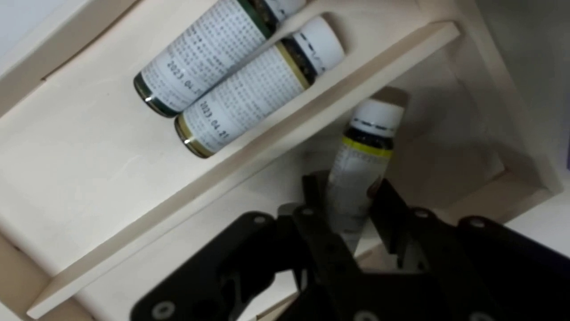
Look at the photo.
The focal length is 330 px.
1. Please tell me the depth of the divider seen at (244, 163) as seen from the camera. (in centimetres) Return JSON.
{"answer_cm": 14.9}
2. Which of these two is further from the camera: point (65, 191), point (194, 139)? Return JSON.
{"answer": "point (65, 191)"}
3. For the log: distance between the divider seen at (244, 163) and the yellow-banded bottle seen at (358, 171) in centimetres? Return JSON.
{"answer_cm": 5.1}
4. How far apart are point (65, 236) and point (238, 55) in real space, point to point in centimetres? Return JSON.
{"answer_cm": 13.8}
